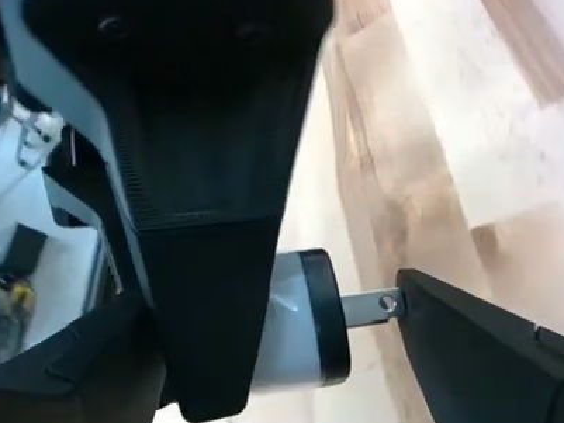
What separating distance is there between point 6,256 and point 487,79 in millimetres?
3106

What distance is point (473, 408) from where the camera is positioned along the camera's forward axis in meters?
0.079

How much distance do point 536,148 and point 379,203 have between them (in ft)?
0.242

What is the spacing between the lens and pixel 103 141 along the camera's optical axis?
3.13 inches

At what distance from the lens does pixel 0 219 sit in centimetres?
368.8

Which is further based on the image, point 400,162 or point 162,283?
point 400,162

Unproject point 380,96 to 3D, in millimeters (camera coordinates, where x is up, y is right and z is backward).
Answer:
(68, 58, -273)

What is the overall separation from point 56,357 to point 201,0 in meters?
0.060

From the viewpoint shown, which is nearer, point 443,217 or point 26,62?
point 26,62

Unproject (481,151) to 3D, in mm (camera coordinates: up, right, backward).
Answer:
(28, 91, -216)

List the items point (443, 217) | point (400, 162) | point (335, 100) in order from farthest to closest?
point (335, 100) → point (400, 162) → point (443, 217)

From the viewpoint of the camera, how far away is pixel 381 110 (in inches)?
10.52

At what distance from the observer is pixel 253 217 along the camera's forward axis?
0.267ft

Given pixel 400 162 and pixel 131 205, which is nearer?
pixel 131 205

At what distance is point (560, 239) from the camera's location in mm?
178

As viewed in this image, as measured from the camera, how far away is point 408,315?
4.01 inches

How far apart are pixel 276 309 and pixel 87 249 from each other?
263.5 centimetres

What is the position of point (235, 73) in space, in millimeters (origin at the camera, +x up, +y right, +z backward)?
(27, -9, -87)

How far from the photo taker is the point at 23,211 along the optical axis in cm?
339.0

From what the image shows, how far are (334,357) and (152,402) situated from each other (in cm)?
3.6

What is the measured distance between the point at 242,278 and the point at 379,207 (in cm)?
16.8

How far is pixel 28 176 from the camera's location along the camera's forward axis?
3721mm

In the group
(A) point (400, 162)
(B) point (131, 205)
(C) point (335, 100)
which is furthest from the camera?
(C) point (335, 100)
